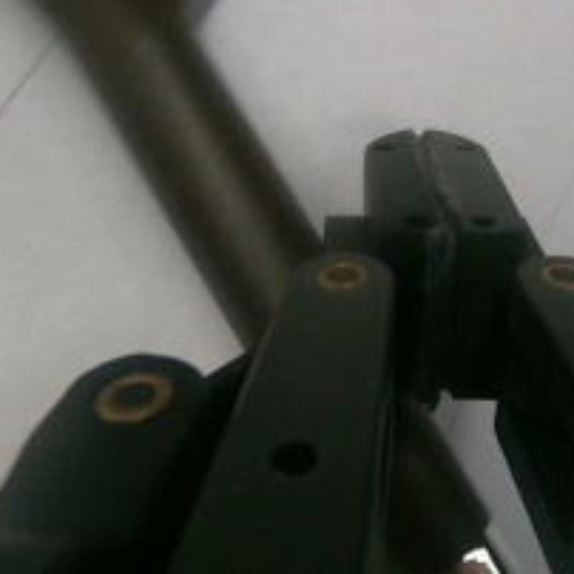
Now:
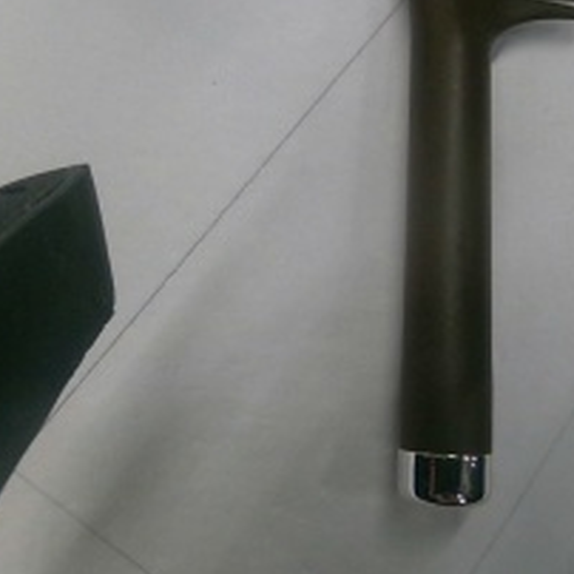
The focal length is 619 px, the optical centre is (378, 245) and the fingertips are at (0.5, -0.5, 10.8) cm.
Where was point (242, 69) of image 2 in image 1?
out of view
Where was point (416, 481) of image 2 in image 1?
out of view
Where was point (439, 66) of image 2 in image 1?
[141, 92]
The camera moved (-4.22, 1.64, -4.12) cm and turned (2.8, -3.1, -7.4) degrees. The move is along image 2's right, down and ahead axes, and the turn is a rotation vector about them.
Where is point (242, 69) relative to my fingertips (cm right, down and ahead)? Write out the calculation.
Same point in image 1: out of view, so can't triangulate
Depth by eye ~ 14.8 cm
Right of the camera = (x - centre x) * depth / focal length = (242 - 378) * 14.8 / 619 = -3.3 cm
Down from the camera = (y - centre y) * depth / focal length = (69 - 245) * 14.8 / 619 = -4.2 cm
From the fingertips = (right, down, depth) - fingertips = (-3.3, -4.2, 14.8) - (0.5, -0.5, 10.8) = (-3.8, -3.7, 4.0) cm
Would closing now pinch that exact spot? no
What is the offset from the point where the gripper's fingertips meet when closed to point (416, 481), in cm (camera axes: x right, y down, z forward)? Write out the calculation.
Same point in image 1: out of view, so can't triangulate
Depth by eye ~ 12.4 cm
Right of the camera = (x - centre x) * depth / focal length = (416 - 378) * 12.4 / 619 = 0.8 cm
Down from the camera = (y - centre y) * depth / focal length = (481 - 245) * 12.4 / 619 = 4.7 cm
From the fingertips = (right, down, depth) - fingertips = (0.8, 4.7, 12.4) - (0.5, -0.5, 10.8) = (0.3, 5.2, 1.6) cm
Would closing now pinch that exact spot? no
